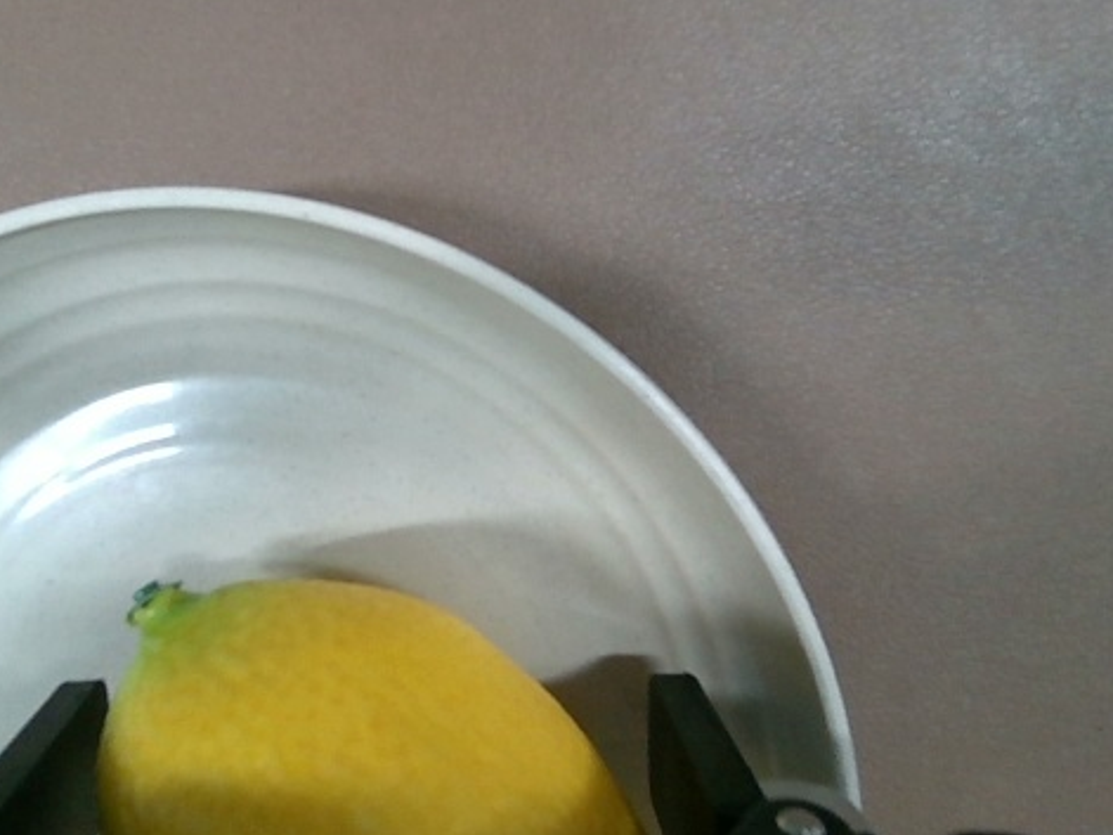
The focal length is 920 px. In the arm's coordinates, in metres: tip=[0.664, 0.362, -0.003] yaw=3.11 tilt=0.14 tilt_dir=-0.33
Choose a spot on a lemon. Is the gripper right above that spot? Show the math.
Lemon: at (367, 791)
Where the gripper would land: (382, 689)
Gap right in the picture ≈ 0.010 m
Gap up in the picture ≈ 0.014 m (measured in the arm's xy plane; from this camera angle, the point appears below the landing spot)
Picture right, in the arm's axes = (cos(yaw), sin(yaw)) = (cos(3.11), sin(3.11)) = (-1.000, 0.032)
Picture up, in the arm's axes = (-sin(yaw), cos(yaw)) = (-0.032, -1.000)
Move = gap right · picture right + gap up · picture up = 0.010 · (-1.000, 0.032) + 0.014 · (-0.032, -1.000) = (-0.010, -0.014) m
New position = tip + move = (0.664, 0.362) + (-0.010, -0.014) = (0.654, 0.348) m
Length of the move = √((-0.010)² + (-0.014)²) = 0.017 m
Lined up (within 0.02 m)? 0.017 < 0.02, so yes
